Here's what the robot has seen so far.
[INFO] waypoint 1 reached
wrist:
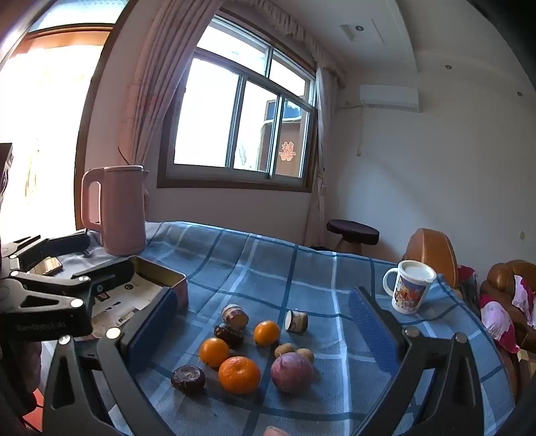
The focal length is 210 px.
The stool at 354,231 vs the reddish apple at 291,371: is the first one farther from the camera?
Yes
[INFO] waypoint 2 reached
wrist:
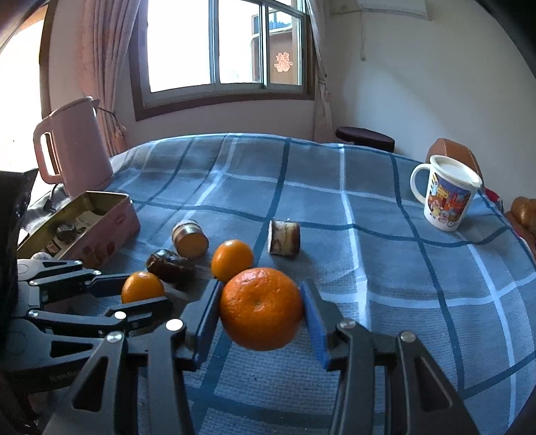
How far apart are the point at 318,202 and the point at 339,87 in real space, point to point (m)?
2.50 metres
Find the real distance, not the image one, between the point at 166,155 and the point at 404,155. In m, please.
2.41 metres
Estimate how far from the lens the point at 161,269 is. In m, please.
0.15 metres
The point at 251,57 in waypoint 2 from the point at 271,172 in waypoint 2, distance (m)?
1.70 metres
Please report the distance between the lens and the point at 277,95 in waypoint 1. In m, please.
1.80 metres
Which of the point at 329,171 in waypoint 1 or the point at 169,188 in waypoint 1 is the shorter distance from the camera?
The point at 169,188 in waypoint 1
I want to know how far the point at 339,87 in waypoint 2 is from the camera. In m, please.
2.09 metres
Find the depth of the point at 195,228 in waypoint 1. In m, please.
0.57 metres
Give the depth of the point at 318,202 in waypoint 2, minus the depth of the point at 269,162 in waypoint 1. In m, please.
-1.70 metres
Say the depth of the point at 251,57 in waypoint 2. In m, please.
1.43 metres
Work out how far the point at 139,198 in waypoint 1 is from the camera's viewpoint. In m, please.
0.47 metres
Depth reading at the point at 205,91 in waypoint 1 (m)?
1.26 metres
